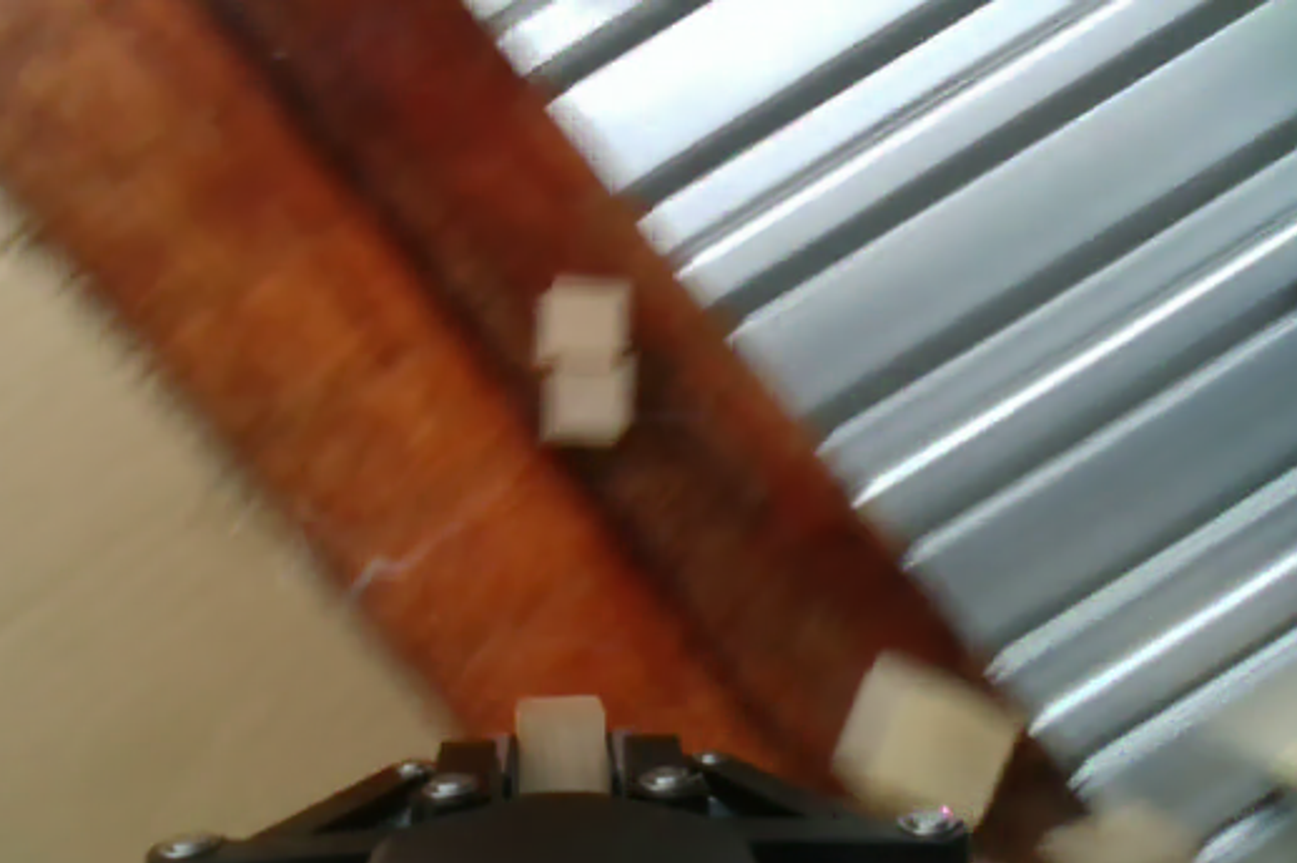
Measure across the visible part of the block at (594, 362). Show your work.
Actual size ≈ 2.6 cm
Opposite edges: (535, 362), (633, 362)
Apparent size = 633 - 535 = 98 px
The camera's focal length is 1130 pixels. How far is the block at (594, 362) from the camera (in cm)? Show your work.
Distance = focal length · actual size / apparent size = 1130 · 2.6 / 98 = 30.0 cm
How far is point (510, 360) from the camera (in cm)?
30.9
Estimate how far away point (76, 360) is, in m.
0.299
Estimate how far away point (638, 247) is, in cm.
31.1
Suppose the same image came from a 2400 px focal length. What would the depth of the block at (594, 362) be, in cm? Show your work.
Distance = focal length · actual size / apparent size = 2400 · 2.6 / 98 = 63.7 cm
